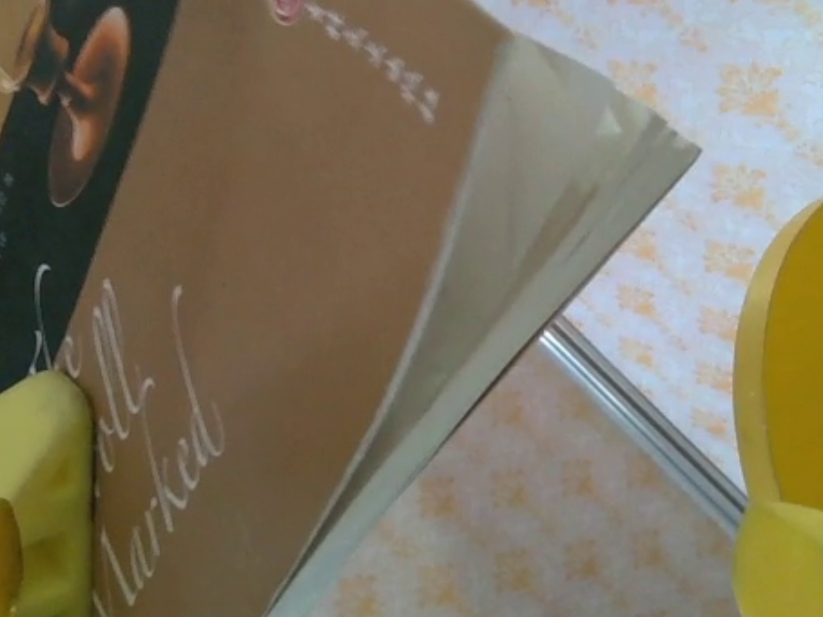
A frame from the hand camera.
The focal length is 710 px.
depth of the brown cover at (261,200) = 0.098 meters
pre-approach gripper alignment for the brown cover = left 0.016 meters and up 0.038 meters
